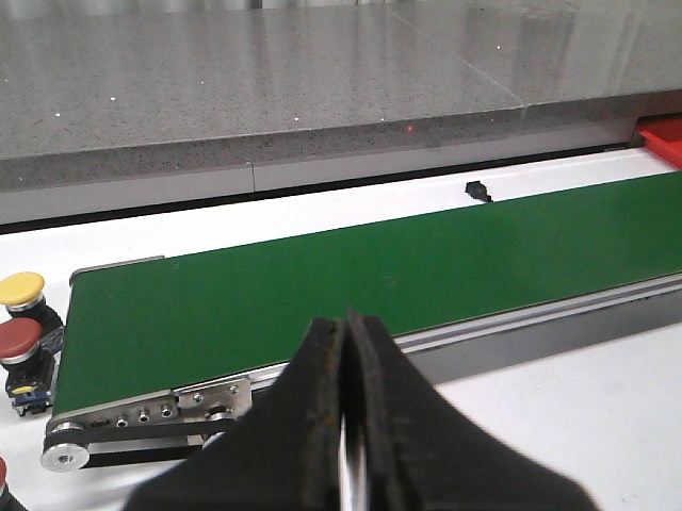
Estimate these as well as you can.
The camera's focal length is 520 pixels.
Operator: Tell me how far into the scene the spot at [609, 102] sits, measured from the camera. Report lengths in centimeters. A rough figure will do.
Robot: about 74 centimeters
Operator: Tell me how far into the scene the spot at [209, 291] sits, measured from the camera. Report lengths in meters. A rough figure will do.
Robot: about 0.44 meters
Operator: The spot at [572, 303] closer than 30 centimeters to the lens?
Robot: no
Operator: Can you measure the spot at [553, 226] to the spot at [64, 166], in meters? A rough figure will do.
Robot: about 0.53 meters
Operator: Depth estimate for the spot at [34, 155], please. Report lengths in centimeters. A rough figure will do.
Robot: about 58 centimeters
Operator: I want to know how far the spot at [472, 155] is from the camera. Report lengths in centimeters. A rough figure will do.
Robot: about 75 centimeters
